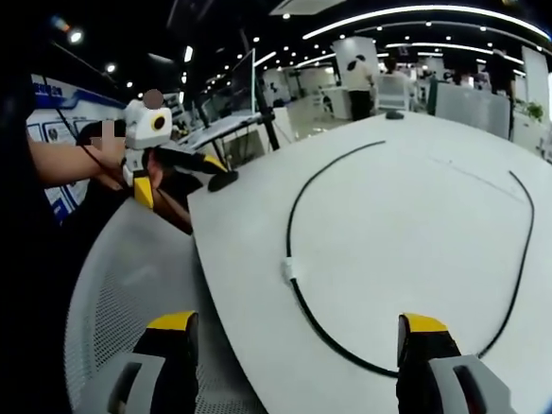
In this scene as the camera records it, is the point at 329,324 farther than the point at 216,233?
No

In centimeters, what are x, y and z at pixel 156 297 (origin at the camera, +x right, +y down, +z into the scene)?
(-16.7, 11.9, 21.8)

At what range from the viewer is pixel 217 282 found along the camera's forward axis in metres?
0.276

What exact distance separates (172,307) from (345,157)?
518mm

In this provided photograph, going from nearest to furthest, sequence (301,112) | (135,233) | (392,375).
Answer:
1. (392,375)
2. (135,233)
3. (301,112)

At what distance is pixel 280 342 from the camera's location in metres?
0.178

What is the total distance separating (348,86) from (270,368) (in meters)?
3.768

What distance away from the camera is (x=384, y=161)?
1.448ft

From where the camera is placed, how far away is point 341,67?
420.2 cm

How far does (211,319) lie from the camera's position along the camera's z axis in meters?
0.229

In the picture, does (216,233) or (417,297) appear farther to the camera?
(216,233)

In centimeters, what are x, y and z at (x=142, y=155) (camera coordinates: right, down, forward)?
(-20.5, -8.2, 24.9)

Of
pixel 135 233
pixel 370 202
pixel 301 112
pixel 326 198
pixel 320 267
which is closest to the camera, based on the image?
pixel 320 267

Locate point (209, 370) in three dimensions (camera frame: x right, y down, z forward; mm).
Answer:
(-80, 180, 159)

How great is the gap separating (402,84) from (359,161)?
258.1 centimetres

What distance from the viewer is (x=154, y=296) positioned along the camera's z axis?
0.712 ft

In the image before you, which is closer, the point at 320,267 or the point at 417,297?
the point at 417,297

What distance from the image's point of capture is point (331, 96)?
362.0 centimetres

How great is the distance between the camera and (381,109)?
2.310 meters

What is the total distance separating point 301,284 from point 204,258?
0.187 metres

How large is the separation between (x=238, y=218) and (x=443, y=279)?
370mm

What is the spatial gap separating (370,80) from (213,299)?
371.4cm

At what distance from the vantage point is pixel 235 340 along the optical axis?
0.625 feet
